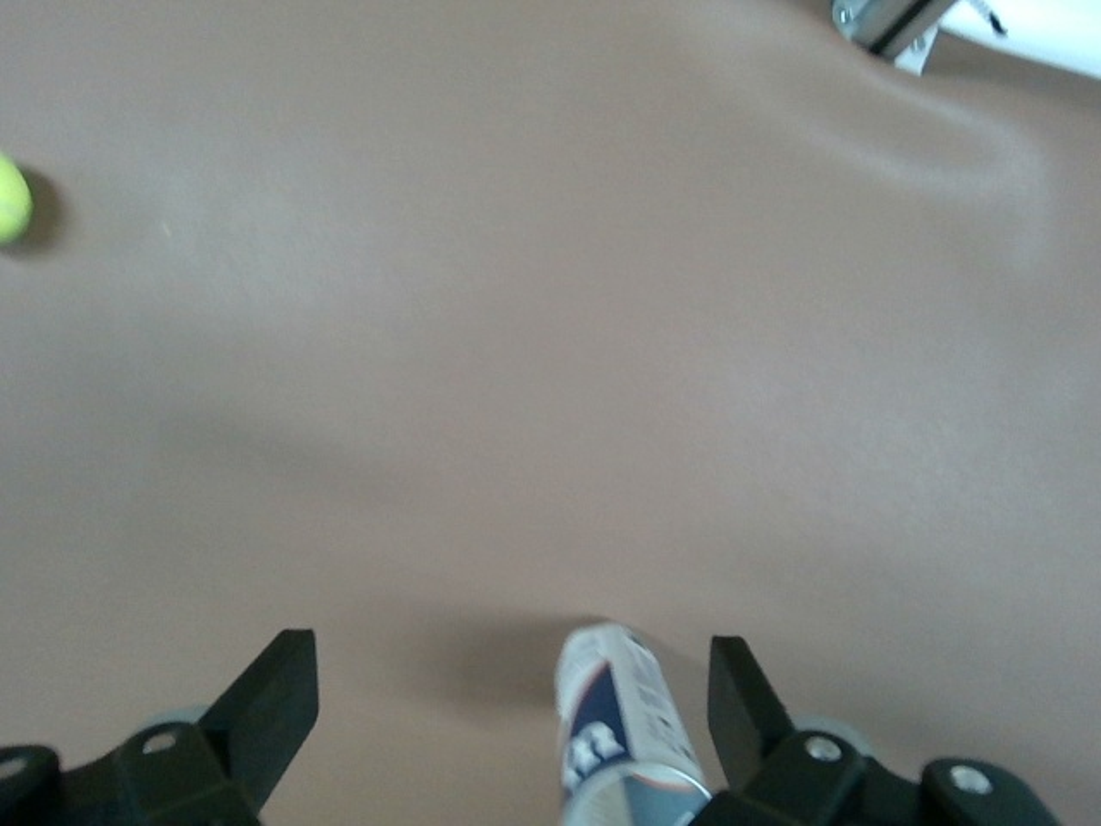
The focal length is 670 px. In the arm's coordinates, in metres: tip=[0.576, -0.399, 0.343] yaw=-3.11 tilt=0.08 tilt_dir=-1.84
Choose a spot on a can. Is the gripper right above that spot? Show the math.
Can: at (632, 773)
Where the gripper would land: (533, 495)
Gap right in the image: about 0.049 m
Gap up in the image: about -0.120 m
Image right, in the arm's axes = (cos(yaw), sin(yaw)) = (cos(-3.11), sin(-3.11)) = (-1.000, -0.032)
Image up, in the arm's axes = (-sin(yaw), cos(yaw)) = (0.032, -1.000)
Move = gap right * image right + gap up * image up = 0.049 * (-1.000, -0.032) + (-0.120) * (0.032, -1.000) = (-0.053, 0.118) m
Target = tip + move = (0.576, -0.399) + (-0.053, 0.118) = (0.523, -0.281) m
Length of the move = sqrt((-0.053)^2 + 0.118^2) = 0.129 m
Lined up (within 0.02 m)? 0.129 >= 0.02, so no
